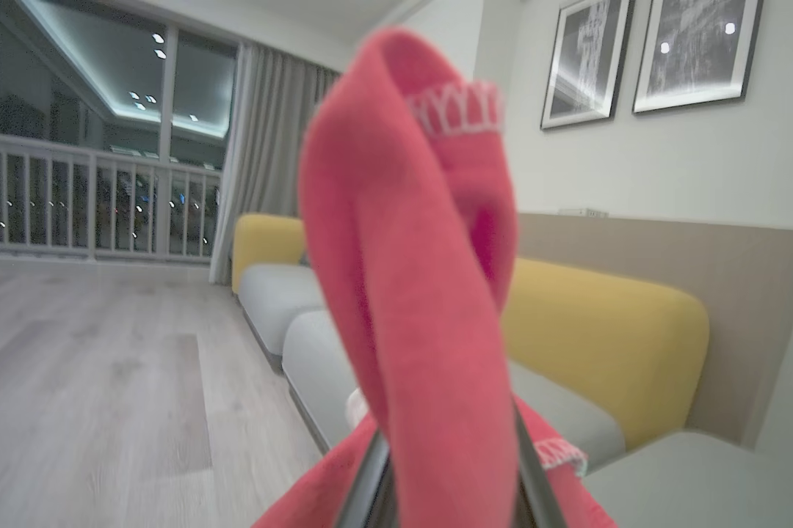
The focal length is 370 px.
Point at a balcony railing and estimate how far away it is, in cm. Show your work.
Pixel: (75, 200)
Edge pixels: (94, 258), (100, 151)
Size in pixels = √((100 - 94)² + (258 - 151)²) = 107 px
Actual size ≈ 95.0 cm
Distance from the camera = focal length · actual size / size in pixels = 370 · 95.0 / 107 = 328.5 cm
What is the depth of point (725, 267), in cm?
106.8
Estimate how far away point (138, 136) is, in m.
3.33
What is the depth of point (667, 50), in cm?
170.4
